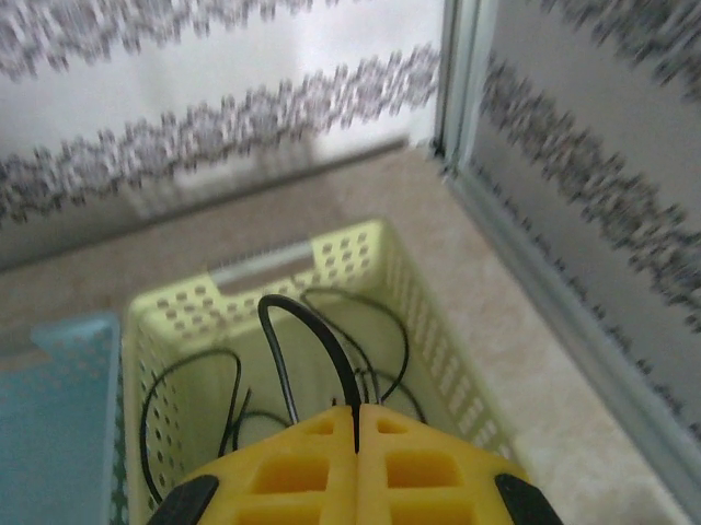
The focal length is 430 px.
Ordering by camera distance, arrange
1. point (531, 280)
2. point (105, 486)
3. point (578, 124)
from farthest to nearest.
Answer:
point (531, 280) → point (578, 124) → point (105, 486)

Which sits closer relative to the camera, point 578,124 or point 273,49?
point 578,124

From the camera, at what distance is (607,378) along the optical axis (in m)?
0.36

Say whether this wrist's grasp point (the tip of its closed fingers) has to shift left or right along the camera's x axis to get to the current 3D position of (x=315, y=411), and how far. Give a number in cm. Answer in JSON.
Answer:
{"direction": "left", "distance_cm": 2.8}

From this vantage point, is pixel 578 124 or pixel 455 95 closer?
pixel 578 124

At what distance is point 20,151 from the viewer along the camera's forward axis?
15.45 inches

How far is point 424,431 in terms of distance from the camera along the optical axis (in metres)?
0.08

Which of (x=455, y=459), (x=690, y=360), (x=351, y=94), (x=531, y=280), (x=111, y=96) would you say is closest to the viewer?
(x=455, y=459)

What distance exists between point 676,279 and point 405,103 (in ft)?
1.06

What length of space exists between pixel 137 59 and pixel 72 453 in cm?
32.8

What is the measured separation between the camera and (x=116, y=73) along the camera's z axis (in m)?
0.37

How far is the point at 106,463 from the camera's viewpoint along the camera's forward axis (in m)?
0.25

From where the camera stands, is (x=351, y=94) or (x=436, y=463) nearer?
(x=436, y=463)

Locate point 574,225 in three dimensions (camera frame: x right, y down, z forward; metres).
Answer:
(0.211, -0.039, 0.403)

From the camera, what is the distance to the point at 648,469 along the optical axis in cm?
29.7

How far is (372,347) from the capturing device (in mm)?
364

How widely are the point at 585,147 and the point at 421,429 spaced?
0.36m

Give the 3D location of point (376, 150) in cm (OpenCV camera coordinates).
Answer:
(3.2, -14.6, 53.6)

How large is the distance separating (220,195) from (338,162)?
14.7 cm

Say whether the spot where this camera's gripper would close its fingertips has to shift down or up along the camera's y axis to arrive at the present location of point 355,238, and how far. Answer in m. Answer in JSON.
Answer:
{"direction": "up", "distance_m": 0.058}

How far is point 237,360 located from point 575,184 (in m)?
0.34

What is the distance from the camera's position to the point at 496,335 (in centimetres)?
36.6

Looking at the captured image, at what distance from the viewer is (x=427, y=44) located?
0.45 meters

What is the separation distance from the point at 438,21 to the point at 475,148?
0.15m

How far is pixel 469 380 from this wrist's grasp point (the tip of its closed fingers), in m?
0.19

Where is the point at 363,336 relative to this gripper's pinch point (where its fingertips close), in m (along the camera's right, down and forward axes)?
(0.010, 0.024, 0.277)

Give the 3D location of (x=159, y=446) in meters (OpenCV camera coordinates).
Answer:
(-0.125, 0.117, 0.278)
